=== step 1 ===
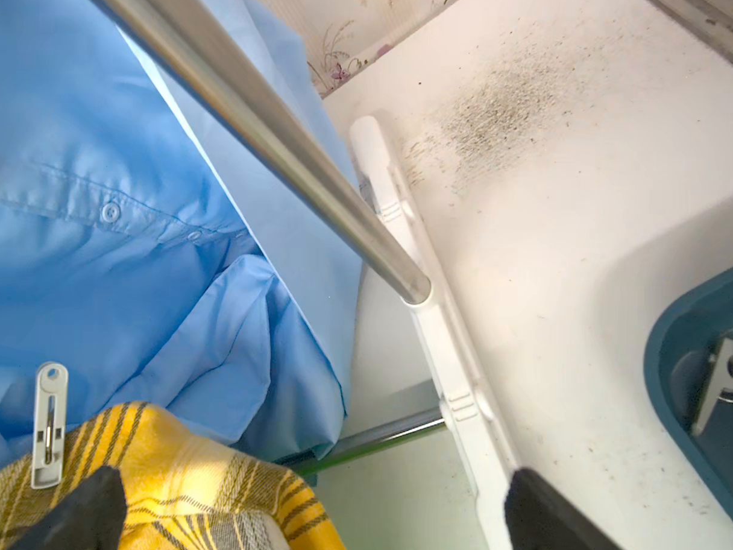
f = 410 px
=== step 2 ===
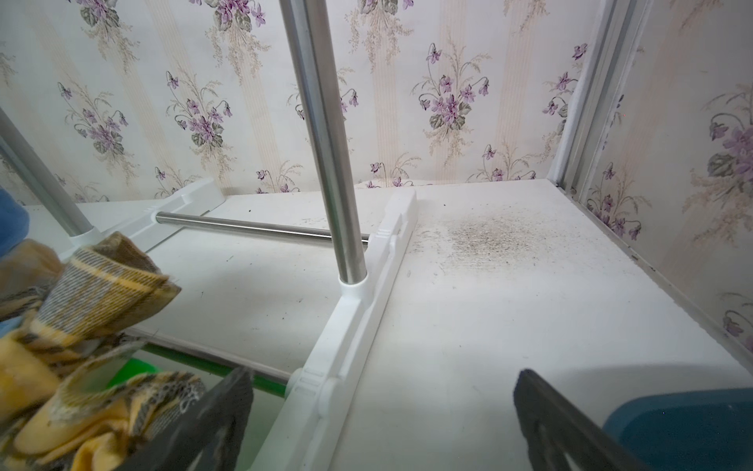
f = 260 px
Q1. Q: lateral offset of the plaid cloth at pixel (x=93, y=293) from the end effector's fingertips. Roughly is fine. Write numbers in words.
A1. left: thirteen centimetres

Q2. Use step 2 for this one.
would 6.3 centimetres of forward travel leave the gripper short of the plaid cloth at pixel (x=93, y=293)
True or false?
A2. false

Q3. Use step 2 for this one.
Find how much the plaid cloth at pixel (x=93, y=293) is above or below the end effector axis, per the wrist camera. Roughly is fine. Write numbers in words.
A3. up: one centimetre

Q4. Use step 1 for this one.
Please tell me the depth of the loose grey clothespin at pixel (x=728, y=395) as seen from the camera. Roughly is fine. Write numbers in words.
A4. twenty-three centimetres

